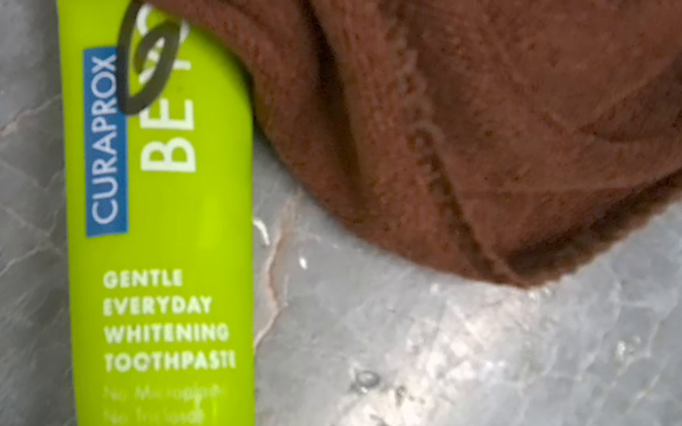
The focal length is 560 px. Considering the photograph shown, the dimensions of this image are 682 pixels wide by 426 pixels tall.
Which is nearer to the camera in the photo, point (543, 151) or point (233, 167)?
point (233, 167)

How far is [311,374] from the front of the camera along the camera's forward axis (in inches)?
4.64

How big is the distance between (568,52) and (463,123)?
0.027 m

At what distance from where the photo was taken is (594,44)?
0.130m

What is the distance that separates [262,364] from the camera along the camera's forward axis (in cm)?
11.5

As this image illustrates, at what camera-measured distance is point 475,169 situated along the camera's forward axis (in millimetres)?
121

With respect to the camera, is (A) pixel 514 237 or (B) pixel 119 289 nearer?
(B) pixel 119 289

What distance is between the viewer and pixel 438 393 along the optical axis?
4.98 inches

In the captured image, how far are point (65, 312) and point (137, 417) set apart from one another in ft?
0.102

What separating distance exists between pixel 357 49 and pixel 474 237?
4.3cm

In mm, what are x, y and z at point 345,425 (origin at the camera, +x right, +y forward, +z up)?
(-1, 119, -39)

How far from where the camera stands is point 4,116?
0.101 metres

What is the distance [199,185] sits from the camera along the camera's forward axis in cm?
9.1

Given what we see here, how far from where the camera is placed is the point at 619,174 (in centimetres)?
13.4

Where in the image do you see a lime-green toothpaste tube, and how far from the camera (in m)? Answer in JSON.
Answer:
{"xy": [162, 289], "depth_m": 0.086}

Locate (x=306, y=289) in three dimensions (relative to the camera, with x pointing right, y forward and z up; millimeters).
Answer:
(-8, 119, -14)

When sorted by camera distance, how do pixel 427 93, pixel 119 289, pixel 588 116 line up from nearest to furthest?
pixel 119 289
pixel 427 93
pixel 588 116

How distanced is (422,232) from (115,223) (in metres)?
0.061
